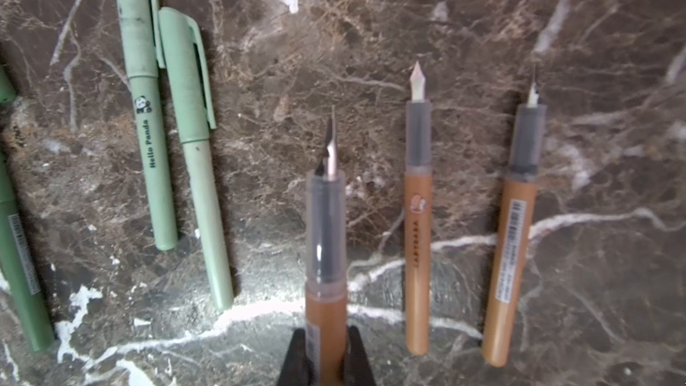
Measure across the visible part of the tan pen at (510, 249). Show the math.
Actual size ~ 11.6 cm
Edges: (491, 364), (537, 89)
Apparent size = sqrt((537 - 491)**2 + (364 - 89)**2) = 279 px
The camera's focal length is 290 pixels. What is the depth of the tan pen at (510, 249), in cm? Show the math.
Depth = focal length * actual size / apparent size = 290 * 11.6 / 279 = 12.1 cm
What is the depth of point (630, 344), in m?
0.13
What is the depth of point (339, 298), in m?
0.08
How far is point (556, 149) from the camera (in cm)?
12.8
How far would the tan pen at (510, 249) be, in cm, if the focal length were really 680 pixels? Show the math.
Depth = focal length * actual size / apparent size = 680 * 11.6 / 279 = 28.3 cm
